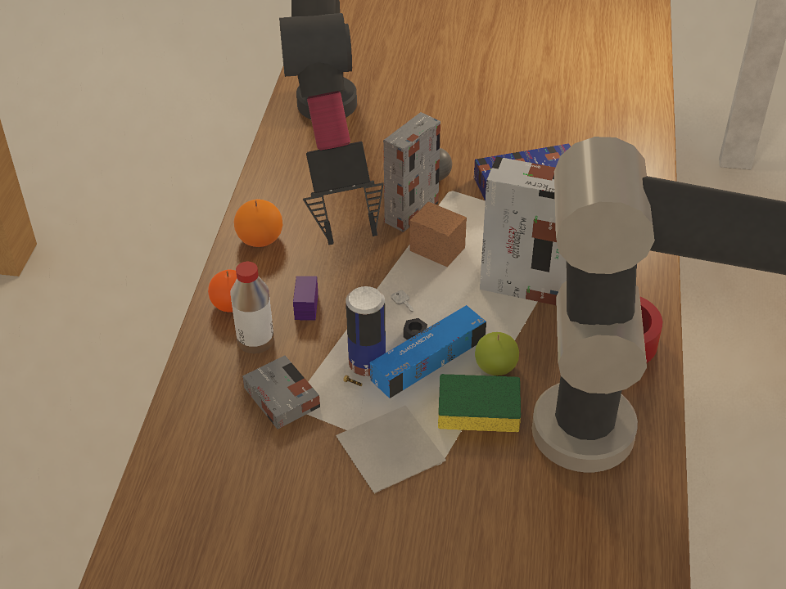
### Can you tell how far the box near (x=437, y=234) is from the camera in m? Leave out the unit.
1.78

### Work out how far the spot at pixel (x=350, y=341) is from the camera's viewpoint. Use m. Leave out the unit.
1.62

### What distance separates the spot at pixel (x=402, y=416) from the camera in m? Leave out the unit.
1.60

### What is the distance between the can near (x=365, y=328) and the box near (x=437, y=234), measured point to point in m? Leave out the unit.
0.27

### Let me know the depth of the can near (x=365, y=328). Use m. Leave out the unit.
1.58

